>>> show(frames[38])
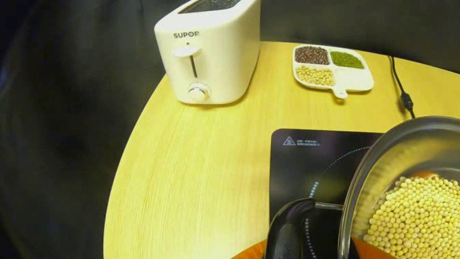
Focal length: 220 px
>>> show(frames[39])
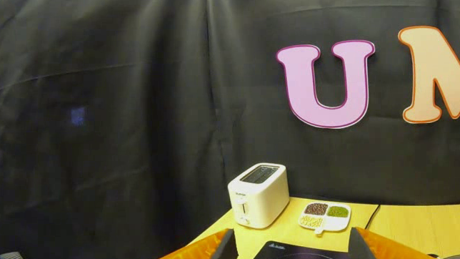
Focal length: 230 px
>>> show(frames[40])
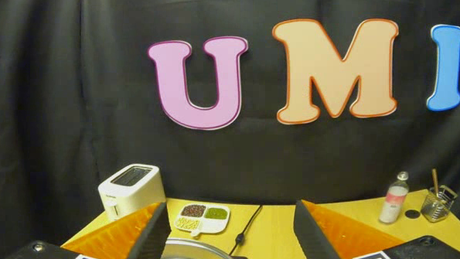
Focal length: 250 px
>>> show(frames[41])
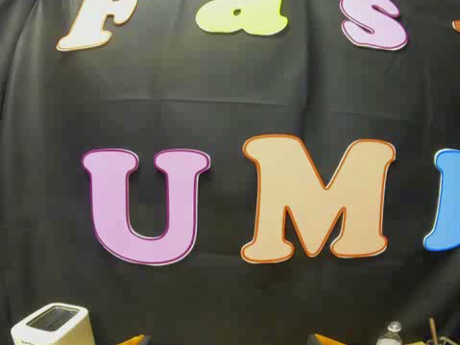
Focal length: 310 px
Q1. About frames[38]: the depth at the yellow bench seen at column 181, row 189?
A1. The depth of the yellow bench seen at column 181, row 189 is 27.8 centimetres.

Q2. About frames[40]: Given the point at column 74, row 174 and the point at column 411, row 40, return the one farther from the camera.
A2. Between the point at column 74, row 174 and the point at column 411, row 40, the object deeper in the scene is the point at column 74, row 174.

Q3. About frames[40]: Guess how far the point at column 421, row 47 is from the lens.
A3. Relative to the camera, the point at column 421, row 47 sits at a depth of 50.9 centimetres.

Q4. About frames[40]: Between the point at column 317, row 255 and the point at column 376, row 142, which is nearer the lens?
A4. Between the point at column 376, row 142 and the point at column 317, row 255, the lens is nearest to the point at column 317, row 255.

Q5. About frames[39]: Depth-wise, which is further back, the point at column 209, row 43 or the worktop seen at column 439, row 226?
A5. As for the point at column 209, row 43 and the worktop seen at column 439, row 226, the farther away is the point at column 209, row 43.

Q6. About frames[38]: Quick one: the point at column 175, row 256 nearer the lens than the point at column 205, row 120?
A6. yes

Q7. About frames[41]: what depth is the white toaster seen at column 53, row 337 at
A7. The depth of the white toaster seen at column 53, row 337 is 45.5 centimetres.

